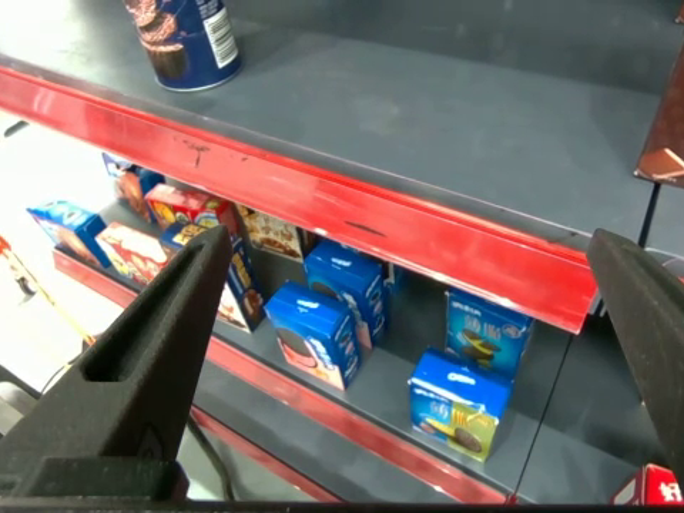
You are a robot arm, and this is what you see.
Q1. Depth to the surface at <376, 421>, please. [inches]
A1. 24 in.

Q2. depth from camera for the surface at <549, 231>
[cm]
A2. 22 cm.

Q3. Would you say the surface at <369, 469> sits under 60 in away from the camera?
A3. Yes.

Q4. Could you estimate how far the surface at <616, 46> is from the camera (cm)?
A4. 34 cm.

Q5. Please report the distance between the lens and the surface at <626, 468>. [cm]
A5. 52 cm.

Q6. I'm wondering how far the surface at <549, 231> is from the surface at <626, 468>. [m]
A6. 0.46 m.

